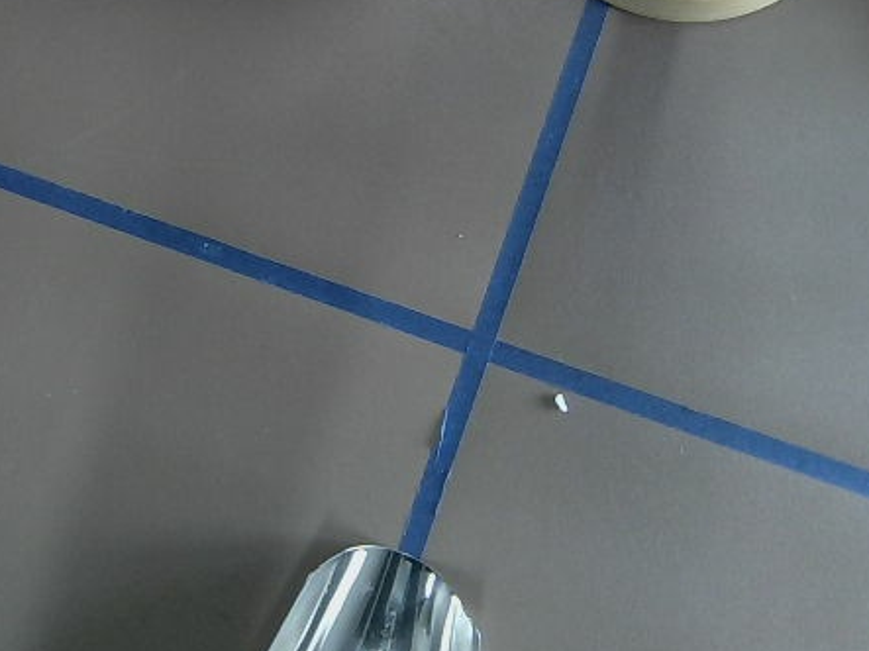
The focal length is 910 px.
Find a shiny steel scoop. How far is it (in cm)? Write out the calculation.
Position in the image: (375, 622)
Opposite edges: (287, 619), (469, 619)
Apparent size = 469 − 287 = 182 px
Actual size ≈ 7.2 cm
Distance from the camera = focal length × actual size / apparent size = 910 × 7.2 / 182 = 36.0 cm
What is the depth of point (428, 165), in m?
0.387
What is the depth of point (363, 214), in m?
0.385
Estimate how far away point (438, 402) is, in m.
0.376
